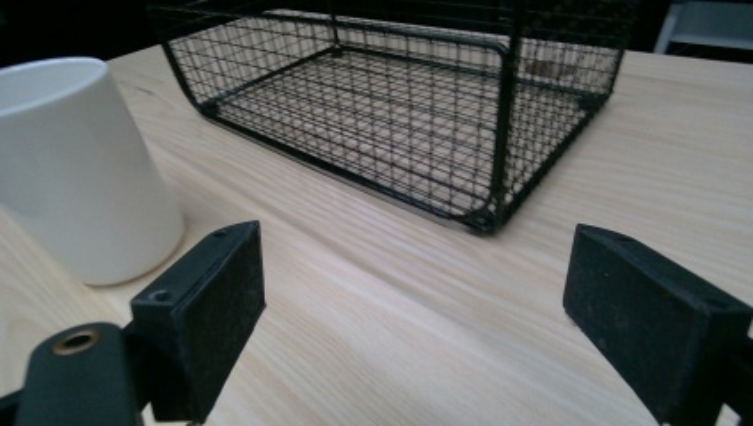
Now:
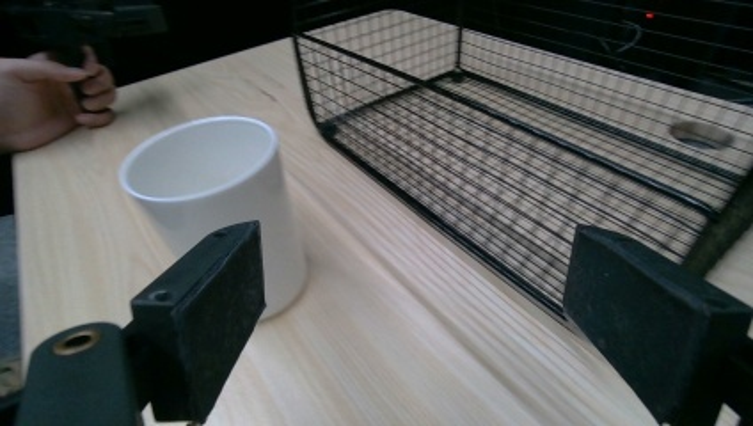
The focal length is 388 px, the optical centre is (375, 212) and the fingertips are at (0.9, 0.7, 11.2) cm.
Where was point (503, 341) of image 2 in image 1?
[386, 248]
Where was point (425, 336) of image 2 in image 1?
[310, 259]
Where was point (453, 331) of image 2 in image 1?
[338, 249]
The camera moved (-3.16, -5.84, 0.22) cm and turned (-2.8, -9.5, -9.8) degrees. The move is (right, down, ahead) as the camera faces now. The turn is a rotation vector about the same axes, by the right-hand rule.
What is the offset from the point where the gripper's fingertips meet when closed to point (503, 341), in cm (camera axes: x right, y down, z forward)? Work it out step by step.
Same point in image 1: (386, 248)
Lens distortion: small
Corrected for the turn = (386, 248) rotated by (2.8, 9.5, 9.8) degrees = (446, 236)
Parallax in y = 236 - 341 = -105 px
Pixels from centre = 236 - 212 = 24 px
Depth = (focal length * move down - pixels from centre * move ahead) / parallax = (388 * (-5.84) - 24 * 0.22) / (-105) = (-2265.92 - 5.28) / (-105) = -2271.2 / (-105) = 21.6 cm
Right of the camera = (x - centre x) * depth / focal length = (503 - 375) * 21.6 / 388 = 7.1 cm
Down from the camera = (y - centre y) * depth / focal length = (341 - 212) * 21.6 / 388 = 7.2 cm
Offset = (right, down, depth) - fingertips = (7.1, 7.2, 21.6) - (0.9, 0.7, 11.2) = (6.2, 6.5, 10.4) cm
Would closing now pinch that exact spot? no
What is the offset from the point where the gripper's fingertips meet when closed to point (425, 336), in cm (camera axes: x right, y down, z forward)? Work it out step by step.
Same point in image 1: (310, 259)
Lens distortion: small
Corrected for the turn = (310, 259) rotated by (2.8, 9.5, 9.8) degrees = (369, 233)
Parallax in y = 233 - 336 = -103 px
Pixels from centre = 233 - 212 = 21 px
Depth = (focal length * move down - pixels from centre * move ahead) / parallax = (388 * (-5.84) - 21 * 0.22) / (-103) = (-2265.92 - 4.62) / (-103) = -2270.54 / (-103) = 22.0 cm
Right of the camera = (x - centre x) * depth / focal length = (425 - 375) * 22.0 / 388 = 2.8 cm
Down from the camera = (y - centre y) * depth / focal length = (336 - 212) * 22.0 / 388 = 7.0 cm
Offset = (right, down, depth) - fingertips = (2.8, 7.0, 22.0) - (0.9, 0.7, 11.2) = (1.9, 6.3, 10.8) cm
Would closing now pinch that exact spot? no
